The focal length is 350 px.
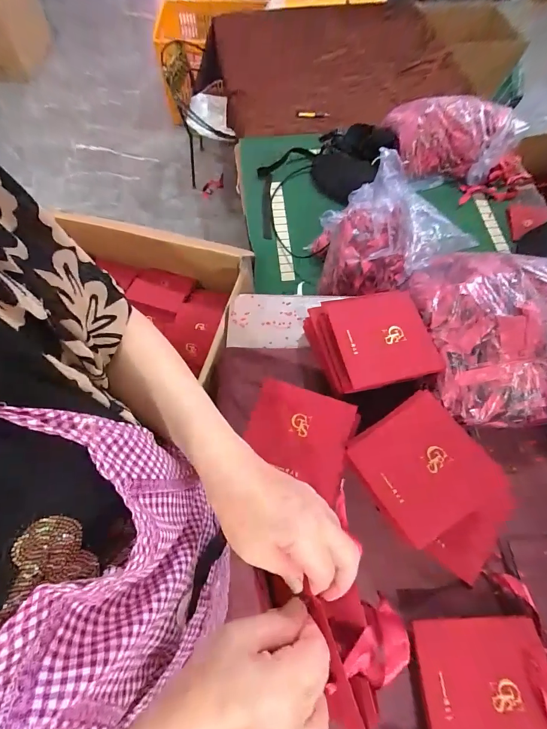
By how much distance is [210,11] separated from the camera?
193.8 cm

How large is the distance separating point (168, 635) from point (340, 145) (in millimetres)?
1377

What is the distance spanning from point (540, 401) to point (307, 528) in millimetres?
446

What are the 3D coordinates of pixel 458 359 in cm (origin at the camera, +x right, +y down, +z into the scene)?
(27.1, -0.7, 52.1)

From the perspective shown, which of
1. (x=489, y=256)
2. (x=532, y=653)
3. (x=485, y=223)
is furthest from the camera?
(x=485, y=223)

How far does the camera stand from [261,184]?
1137mm

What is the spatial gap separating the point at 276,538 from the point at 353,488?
0.32 meters

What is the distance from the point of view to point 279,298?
0.67m

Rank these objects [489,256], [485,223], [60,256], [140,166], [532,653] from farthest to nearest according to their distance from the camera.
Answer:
[140,166]
[485,223]
[489,256]
[532,653]
[60,256]

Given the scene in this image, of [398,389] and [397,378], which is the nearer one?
[397,378]

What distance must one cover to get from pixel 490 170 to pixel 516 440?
3.142ft

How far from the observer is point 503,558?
47.8cm

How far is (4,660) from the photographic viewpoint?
0.528 ft

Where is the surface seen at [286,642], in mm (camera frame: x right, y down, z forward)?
(9, 194, 247)

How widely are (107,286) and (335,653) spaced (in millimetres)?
346

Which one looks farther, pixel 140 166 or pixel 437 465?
pixel 140 166

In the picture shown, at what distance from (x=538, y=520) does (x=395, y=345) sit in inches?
12.64

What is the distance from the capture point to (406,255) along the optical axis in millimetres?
645

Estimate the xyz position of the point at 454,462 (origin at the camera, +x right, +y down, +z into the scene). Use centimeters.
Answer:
(22.7, 12.3, 44.4)

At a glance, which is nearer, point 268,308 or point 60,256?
point 60,256

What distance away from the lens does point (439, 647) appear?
43.0 centimetres

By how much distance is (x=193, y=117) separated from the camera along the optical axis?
63.34 inches

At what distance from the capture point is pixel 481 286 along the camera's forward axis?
0.54 meters
